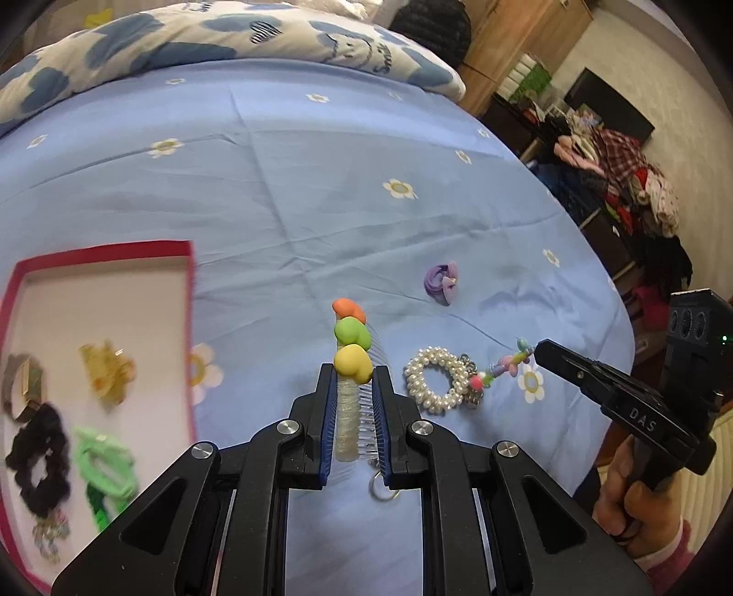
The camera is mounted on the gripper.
Relative position in the image: is the red-rimmed box seen at [128, 295] right or left of the small purple clip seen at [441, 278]?
Options: left | right
=> left
Would a 2.7 inches gap between the fingers be too small for the small purple clip?
Options: No | Yes
=> No
If someone dragged the red-rimmed box seen at [128, 295] to the small purple clip, would that drag bring the object closer to the camera or farther from it?
Options: farther | closer
=> farther
